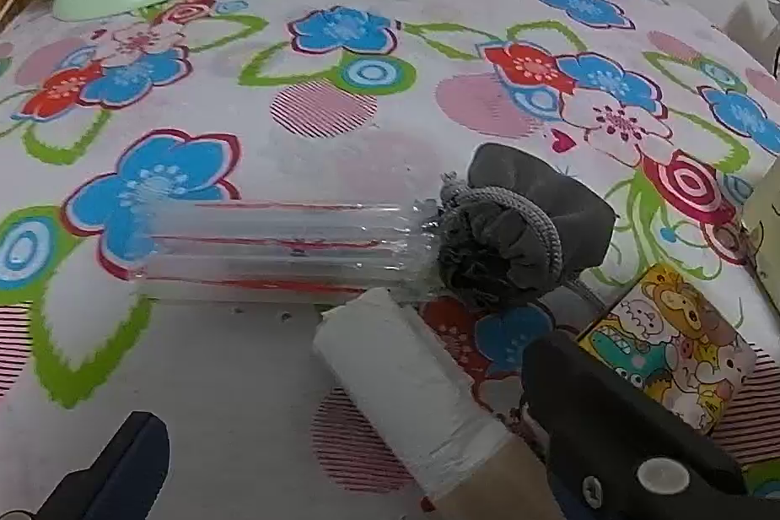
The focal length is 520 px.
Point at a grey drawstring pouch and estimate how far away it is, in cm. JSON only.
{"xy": [520, 229], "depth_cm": 14.9}
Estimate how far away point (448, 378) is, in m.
0.141
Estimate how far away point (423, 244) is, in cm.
16.9
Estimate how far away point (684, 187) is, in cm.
21.8
